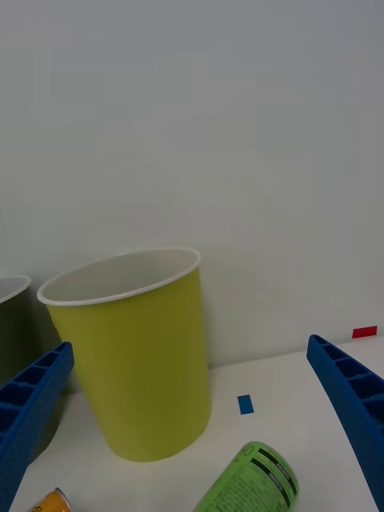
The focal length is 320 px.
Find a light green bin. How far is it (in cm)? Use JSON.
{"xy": [140, 352], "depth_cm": 33.8}
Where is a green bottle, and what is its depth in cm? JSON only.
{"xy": [252, 480], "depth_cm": 27.4}
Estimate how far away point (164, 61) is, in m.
0.420
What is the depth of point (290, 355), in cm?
54.7
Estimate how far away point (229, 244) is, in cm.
49.8
